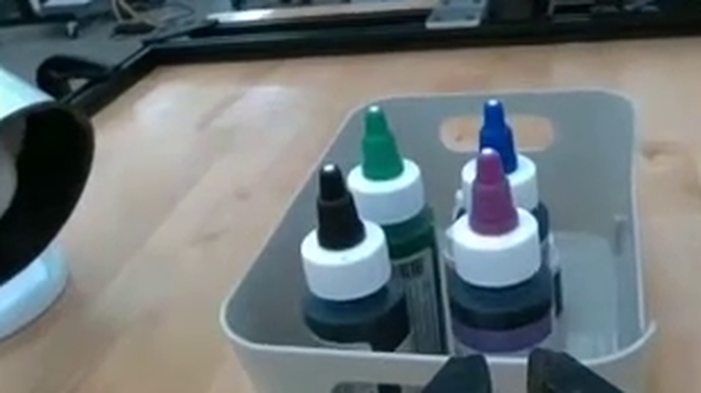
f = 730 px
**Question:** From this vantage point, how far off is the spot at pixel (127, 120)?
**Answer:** 66.2 cm

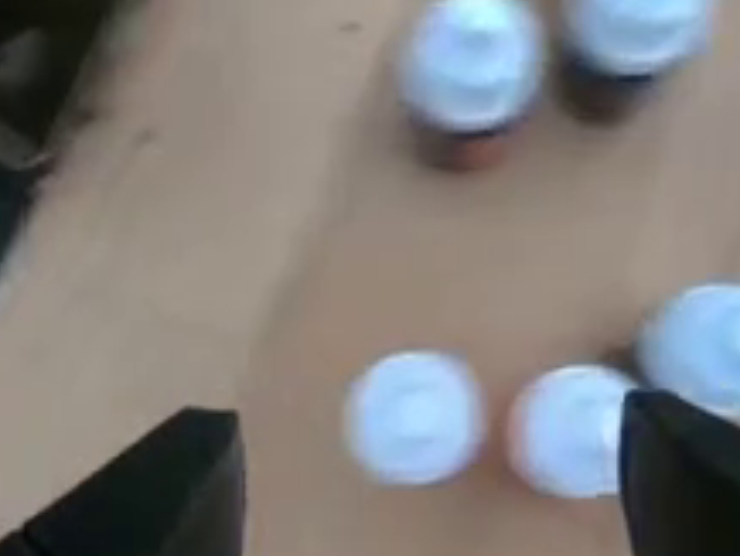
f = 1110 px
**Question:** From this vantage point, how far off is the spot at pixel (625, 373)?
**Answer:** 18.1 cm

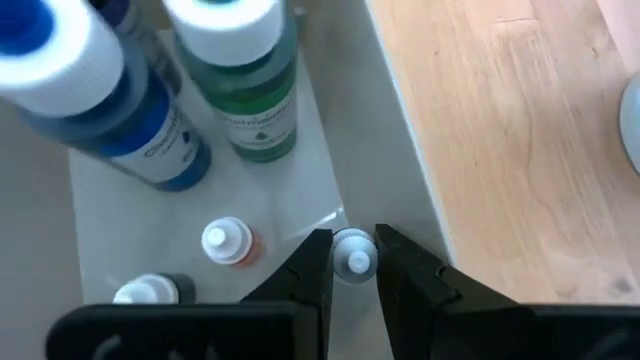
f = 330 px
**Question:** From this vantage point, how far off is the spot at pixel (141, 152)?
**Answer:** 10.3 cm

